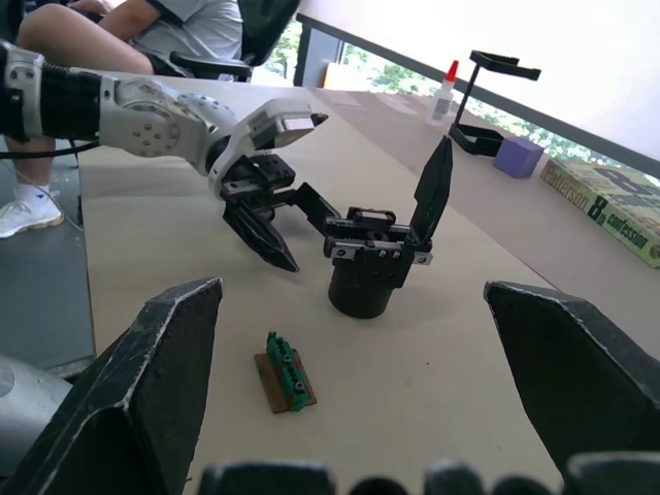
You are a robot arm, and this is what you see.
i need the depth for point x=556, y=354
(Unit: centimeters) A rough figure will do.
8 centimeters.
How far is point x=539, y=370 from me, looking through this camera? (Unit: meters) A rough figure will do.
0.08 meters.
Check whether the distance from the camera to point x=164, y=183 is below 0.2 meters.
No.
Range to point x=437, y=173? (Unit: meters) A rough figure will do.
0.25 meters.
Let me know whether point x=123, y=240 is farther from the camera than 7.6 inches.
Yes.
